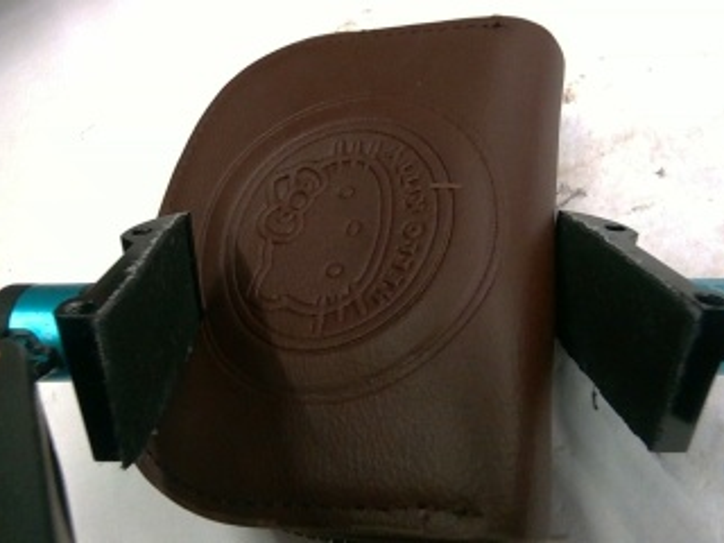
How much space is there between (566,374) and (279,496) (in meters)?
0.05

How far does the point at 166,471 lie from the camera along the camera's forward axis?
0.09m

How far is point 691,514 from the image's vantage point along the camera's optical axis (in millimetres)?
83

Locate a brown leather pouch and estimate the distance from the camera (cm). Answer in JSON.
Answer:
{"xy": [363, 281], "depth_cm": 8.6}

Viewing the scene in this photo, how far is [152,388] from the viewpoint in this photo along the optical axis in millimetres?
77

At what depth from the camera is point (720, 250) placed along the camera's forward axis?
0.10 meters

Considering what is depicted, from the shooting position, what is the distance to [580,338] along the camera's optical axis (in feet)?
0.27

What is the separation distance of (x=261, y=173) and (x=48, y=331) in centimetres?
5.1

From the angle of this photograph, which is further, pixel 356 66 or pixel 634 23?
pixel 634 23

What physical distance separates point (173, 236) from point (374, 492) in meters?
0.05

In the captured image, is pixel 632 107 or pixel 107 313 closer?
pixel 107 313

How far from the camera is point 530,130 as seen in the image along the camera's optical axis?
3.56 inches

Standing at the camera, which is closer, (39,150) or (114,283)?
(114,283)

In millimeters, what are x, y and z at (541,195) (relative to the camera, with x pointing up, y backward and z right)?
(13, -87, 31)

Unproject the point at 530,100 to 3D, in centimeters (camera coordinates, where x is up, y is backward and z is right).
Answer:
(3.2, -9.3, 3.1)

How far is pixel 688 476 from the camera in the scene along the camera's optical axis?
86 millimetres

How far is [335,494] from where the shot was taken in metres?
0.07
